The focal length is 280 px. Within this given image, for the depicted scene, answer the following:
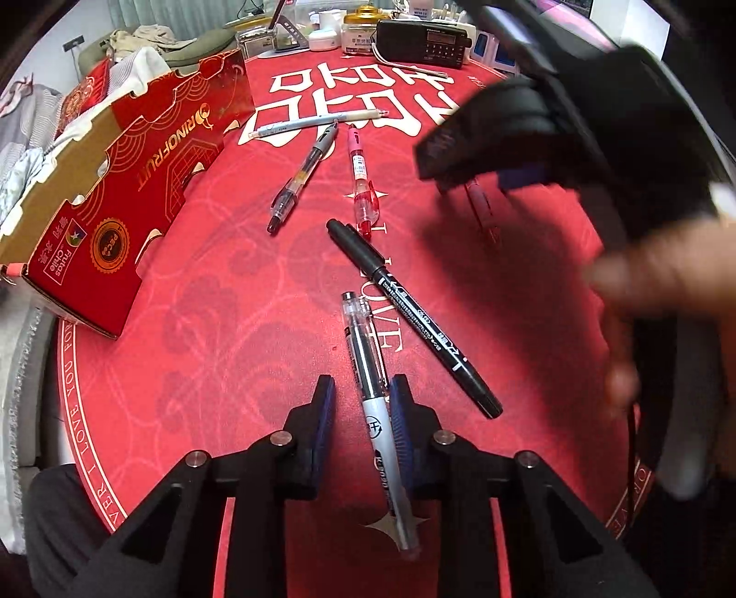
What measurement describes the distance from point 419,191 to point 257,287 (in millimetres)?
127

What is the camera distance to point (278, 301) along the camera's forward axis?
148 millimetres

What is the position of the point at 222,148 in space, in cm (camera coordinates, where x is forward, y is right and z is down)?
(21.9, -13.5, -16.2)

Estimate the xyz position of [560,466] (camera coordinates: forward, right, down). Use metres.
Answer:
(0.106, 0.107, 0.081)

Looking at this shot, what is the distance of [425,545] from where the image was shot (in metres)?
0.095

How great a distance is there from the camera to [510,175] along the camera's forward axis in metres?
0.158

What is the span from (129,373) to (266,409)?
10.0 cm

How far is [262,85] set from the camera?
1.000 ft

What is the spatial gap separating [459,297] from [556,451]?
0.103 metres

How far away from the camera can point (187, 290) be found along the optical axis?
0.499 feet

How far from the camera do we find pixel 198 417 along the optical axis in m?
0.121

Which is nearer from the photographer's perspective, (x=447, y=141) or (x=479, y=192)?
(x=447, y=141)

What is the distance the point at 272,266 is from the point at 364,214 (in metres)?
0.063

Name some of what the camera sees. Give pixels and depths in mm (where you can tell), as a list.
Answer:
- clear-capped pen [375,414]
- black marker [412,318]: 135 mm

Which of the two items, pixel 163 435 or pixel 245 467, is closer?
pixel 245 467

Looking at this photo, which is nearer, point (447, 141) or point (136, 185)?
point (447, 141)

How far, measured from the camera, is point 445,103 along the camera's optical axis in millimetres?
261

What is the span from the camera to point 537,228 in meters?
0.172
